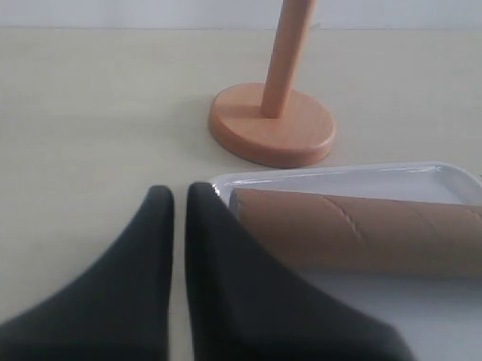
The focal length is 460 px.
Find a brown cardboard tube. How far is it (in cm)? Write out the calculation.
Position in the image: (309, 230)
Opposite edges: (353, 271), (359, 198)
Size in the image = √((359 − 353)² + (271 − 198)²) = 73 px
Actual size ≈ 4.9 cm
Depth = focal length × actual size / size in the image = 460 × 4.9 / 73 = 30.9 cm
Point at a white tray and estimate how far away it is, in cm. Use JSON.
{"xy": [435, 313], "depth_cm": 31.6}
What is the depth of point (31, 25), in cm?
66.9
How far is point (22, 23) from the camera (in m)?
0.666
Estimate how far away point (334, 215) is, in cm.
31.1
